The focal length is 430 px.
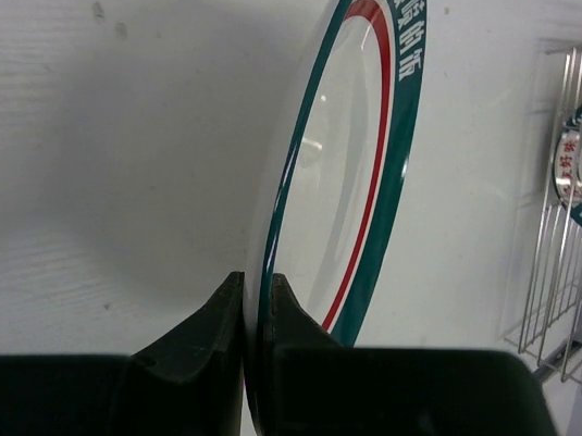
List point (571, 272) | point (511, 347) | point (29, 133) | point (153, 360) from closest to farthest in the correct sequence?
point (153, 360), point (29, 133), point (511, 347), point (571, 272)

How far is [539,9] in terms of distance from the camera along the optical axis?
0.421 meters

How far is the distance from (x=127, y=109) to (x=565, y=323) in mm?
773

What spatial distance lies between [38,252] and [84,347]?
54mm

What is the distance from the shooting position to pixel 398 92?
0.645 feet

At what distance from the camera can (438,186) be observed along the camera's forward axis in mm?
376

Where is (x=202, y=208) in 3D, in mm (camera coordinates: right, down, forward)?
(-48, -5, 228)

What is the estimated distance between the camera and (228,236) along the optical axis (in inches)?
9.56

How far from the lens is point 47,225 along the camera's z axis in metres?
0.179

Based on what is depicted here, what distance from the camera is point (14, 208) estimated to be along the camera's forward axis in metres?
0.170

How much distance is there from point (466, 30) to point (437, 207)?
0.145 m

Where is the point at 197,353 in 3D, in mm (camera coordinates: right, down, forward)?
(-17, 25, 76)

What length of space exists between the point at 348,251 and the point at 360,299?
3.3 cm

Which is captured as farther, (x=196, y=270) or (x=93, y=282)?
(x=196, y=270)

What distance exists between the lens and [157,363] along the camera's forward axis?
0.069m

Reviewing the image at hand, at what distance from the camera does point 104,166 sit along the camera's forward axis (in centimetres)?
18.9

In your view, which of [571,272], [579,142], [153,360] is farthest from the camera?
[571,272]

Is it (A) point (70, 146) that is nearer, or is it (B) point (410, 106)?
(A) point (70, 146)

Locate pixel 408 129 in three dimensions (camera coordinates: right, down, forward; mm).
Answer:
(58, -43, 215)

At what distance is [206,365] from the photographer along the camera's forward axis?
0.065m

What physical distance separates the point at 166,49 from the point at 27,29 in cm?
5.6

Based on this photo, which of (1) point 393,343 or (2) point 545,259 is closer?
(1) point 393,343

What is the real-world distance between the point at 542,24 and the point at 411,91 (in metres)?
0.326
